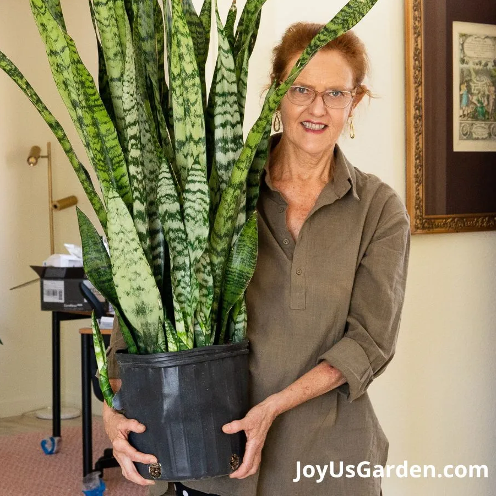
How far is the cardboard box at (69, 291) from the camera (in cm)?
415.2
